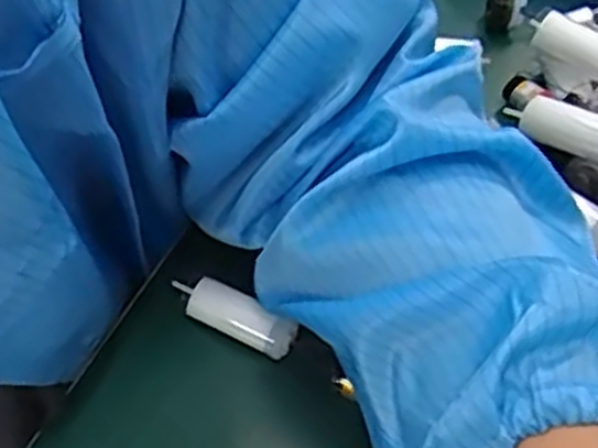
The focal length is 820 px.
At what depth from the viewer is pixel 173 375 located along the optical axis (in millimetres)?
360

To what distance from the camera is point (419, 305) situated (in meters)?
0.268

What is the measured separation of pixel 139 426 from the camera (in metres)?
0.350

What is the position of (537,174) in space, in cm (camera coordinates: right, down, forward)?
(8.8, -1.7, 31.8)

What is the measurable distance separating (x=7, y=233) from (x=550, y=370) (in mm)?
165

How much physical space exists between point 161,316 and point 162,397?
38 millimetres

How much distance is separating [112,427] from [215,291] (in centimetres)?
7.6

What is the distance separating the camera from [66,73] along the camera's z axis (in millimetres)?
237

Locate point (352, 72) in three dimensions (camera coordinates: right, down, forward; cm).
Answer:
(1.8, -5.1, 29.3)

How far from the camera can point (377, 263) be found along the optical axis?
289mm

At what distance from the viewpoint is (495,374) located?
0.763 feet

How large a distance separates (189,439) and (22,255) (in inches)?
5.12

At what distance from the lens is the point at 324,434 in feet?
1.141

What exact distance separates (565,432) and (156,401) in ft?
0.608

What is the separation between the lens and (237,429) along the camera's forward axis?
34.9 centimetres

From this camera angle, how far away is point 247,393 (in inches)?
14.05

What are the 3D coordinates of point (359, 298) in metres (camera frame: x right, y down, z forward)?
(0.020, 0.026, 0.285)
